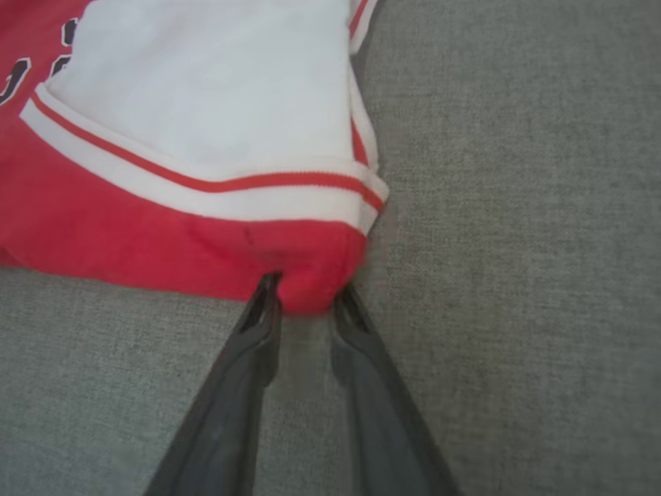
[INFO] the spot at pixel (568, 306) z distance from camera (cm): 9.3
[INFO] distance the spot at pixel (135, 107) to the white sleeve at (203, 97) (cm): 2.7
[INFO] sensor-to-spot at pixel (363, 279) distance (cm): 10.5
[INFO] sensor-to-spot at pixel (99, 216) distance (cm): 11.5
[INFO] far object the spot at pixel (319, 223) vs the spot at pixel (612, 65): spot at pixel (612, 65)
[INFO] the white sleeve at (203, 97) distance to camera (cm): 11.6
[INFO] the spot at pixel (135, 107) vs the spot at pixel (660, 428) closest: spot at pixel (660, 428)
